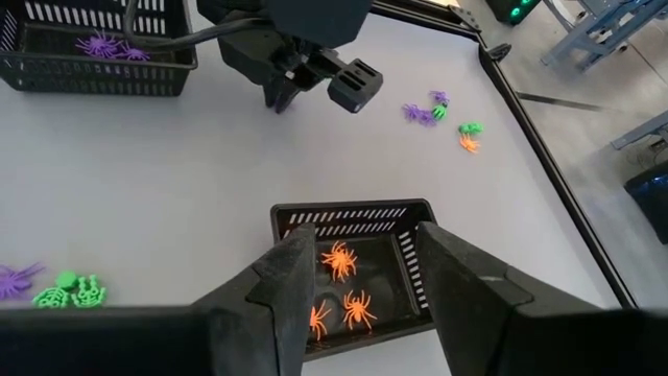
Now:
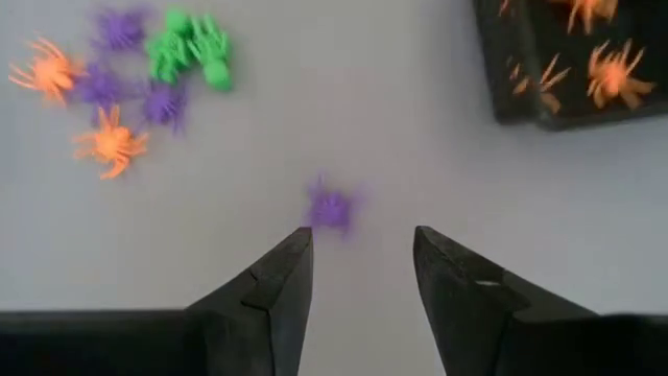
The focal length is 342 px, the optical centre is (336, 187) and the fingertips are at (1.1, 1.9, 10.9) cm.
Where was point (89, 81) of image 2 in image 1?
out of view
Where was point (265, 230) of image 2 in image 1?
out of view
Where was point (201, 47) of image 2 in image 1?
[83, 300]
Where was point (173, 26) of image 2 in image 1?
[63, 284]
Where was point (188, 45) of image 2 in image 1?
[71, 297]
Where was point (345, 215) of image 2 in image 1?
out of view
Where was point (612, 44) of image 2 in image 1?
[355, 293]
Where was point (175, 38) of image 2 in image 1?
[62, 292]
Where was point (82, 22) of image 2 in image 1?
out of view
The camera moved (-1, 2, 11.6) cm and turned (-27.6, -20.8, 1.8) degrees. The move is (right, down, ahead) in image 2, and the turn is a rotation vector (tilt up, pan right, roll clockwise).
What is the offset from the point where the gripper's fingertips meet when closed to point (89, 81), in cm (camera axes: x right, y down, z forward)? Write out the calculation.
Match in image 1: out of view, so can't triangulate
Depth ≈ 17.5 cm
Right of the camera ≈ -12.8 cm
Down from the camera ≈ -5.5 cm
Offset = (right, down, depth) - fingertips = (-12.8, -5.5, 17.5) - (1.1, 1.9, 10.9) = (-13.9, -7.4, 6.6) cm
Between the fingers? no
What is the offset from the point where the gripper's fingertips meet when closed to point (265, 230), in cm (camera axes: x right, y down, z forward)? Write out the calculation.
Match in image 1: out of view, so can't triangulate
Depth ≈ 17.3 cm
Right of the camera = (x - centre x) × depth / focal length = (265 - 336) × 17.3 / 342 = -3.6 cm
Down from the camera = (y - centre y) × depth / focal length = (230 - 187) × 17.3 / 342 = 2.2 cm
Offset = (right, down, depth) - fingertips = (-3.6, 2.2, 17.3) - (1.1, 1.9, 10.9) = (-4.7, 0.3, 6.4) cm
Between the fingers? no
